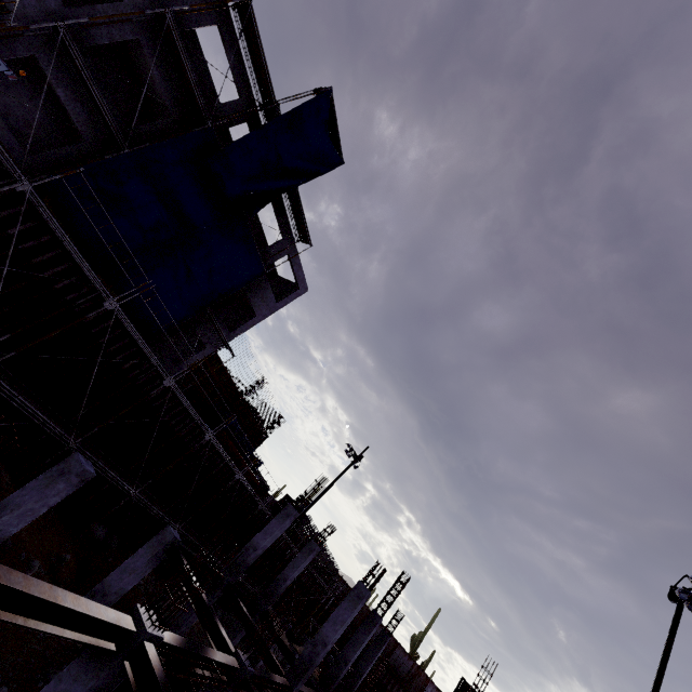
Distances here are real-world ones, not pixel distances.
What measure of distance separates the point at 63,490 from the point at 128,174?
12680 millimetres

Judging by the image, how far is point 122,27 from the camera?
14.3 metres

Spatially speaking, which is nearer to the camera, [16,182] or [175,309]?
[16,182]

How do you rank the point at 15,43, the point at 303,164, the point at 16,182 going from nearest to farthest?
1. the point at 16,182
2. the point at 15,43
3. the point at 303,164

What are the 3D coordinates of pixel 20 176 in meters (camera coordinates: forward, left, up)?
(10.17, 9.58, 4.97)

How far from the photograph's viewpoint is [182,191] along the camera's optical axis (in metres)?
16.5

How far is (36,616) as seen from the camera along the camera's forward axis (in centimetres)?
484

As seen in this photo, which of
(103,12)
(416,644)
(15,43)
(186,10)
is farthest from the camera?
(416,644)

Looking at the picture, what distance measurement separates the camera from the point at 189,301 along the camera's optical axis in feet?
61.8

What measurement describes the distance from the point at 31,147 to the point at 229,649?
74.1ft

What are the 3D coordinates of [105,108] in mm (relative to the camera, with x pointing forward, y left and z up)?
(13609, 9463, 9335)

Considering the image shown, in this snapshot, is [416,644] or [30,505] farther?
[416,644]

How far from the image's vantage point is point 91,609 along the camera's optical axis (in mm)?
5422

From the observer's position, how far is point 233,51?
17.3 meters

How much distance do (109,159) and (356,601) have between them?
68.2 ft

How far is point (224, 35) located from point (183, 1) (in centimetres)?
199

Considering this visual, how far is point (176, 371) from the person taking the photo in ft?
71.6

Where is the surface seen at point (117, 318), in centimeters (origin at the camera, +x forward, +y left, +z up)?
(1374, 908, 110)

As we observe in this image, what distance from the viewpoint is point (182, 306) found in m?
18.6

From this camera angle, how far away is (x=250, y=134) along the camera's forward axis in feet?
57.1

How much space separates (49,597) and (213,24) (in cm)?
2206

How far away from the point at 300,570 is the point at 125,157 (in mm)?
22778

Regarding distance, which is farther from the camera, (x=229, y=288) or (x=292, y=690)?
(x=229, y=288)
